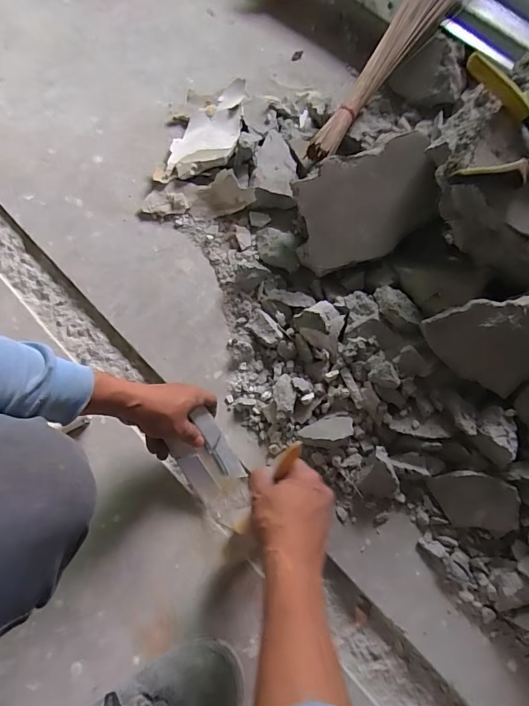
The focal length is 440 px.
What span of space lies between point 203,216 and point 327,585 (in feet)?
2.013

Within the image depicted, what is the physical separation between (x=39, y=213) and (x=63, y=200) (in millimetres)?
46

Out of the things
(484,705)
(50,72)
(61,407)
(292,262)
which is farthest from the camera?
(50,72)

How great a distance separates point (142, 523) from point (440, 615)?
1.312 ft

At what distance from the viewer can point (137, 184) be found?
2.614ft

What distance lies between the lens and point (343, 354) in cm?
62.3

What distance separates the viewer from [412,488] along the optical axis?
0.602 m

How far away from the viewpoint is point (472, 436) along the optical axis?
22.34 inches

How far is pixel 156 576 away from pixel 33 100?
920 mm

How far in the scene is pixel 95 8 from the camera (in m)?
0.978

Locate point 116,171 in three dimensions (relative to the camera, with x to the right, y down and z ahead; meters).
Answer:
(-0.270, -0.329, 0.799)

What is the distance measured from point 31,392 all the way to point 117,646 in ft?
1.149

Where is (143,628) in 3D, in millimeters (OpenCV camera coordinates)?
(-151, 343, 545)

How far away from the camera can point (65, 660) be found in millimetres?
529

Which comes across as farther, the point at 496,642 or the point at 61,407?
the point at 496,642

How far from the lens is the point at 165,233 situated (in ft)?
2.525

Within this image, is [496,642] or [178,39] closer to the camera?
[496,642]

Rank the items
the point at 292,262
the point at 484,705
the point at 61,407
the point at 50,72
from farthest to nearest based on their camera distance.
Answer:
the point at 50,72 → the point at 292,262 → the point at 484,705 → the point at 61,407

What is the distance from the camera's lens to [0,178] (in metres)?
0.796

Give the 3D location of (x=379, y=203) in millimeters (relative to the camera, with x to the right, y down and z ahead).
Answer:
(174, -225, 665)

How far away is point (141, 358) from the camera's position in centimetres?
69.0

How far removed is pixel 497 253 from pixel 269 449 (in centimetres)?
41.3

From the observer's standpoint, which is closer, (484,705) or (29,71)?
(484,705)
